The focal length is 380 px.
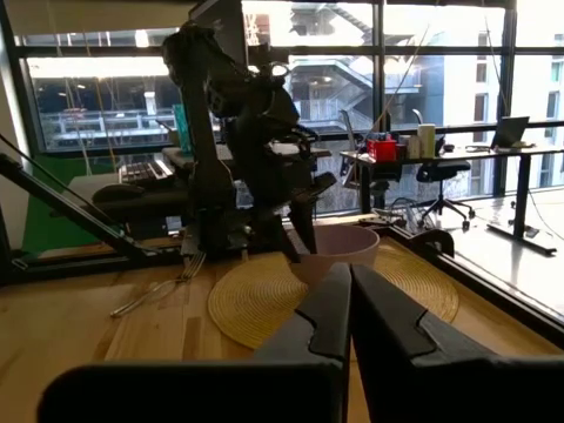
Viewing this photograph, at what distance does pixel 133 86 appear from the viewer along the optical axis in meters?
3.308

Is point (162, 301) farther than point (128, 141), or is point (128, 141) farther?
point (128, 141)

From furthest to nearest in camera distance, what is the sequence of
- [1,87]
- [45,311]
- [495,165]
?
[495,165]
[1,87]
[45,311]

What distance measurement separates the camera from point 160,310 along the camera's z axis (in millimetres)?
555

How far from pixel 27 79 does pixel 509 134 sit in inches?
147.25

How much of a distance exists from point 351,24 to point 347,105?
692 millimetres

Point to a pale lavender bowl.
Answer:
(343, 246)

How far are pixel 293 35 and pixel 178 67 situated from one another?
2917 mm

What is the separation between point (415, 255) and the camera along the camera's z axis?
0.679m

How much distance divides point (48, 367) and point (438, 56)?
390.8 cm

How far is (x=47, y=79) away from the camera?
10.480ft

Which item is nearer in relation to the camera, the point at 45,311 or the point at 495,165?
the point at 45,311

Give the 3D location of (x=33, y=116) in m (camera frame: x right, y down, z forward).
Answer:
(-1.975, -0.756, 3.233)

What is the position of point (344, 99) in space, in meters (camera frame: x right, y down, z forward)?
(0.581, -1.025, 3.462)

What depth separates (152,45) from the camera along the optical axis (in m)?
3.249

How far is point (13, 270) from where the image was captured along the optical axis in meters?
0.690

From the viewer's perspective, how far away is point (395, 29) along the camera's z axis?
3384 millimetres

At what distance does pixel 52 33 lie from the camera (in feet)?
10.172
